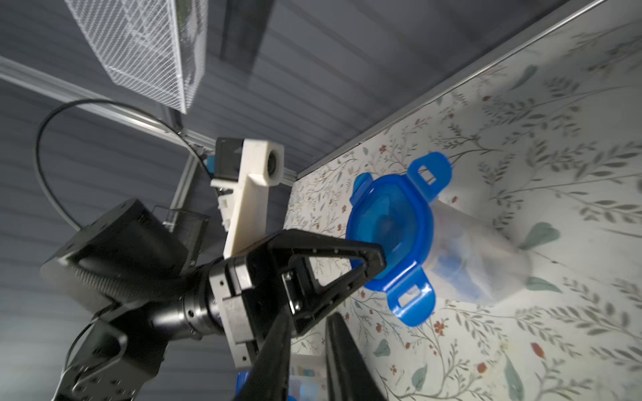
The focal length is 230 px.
Q: How distant is the blue clip lid located at 393,236 from the gripper fingertips? Roughly is fine.
A: 9 cm.
